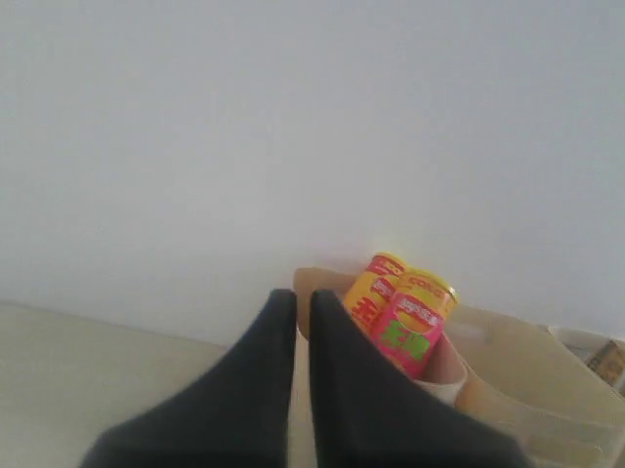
Prompt: If you stretched a string from point (521, 430) straight to point (108, 289), how long would it be? Use inches. Just the number.
Response: 20.0

Prompt: depth of point (295, 431)
Use inches. Just the number.
Response: 18.3

Prompt: depth of point (445, 161)
Use inches. Just the number.
Response: 24.0

Prompt: If I'm looking through this camera, how far away is point (108, 289)? Use inches. Just the number.
Response: 25.1

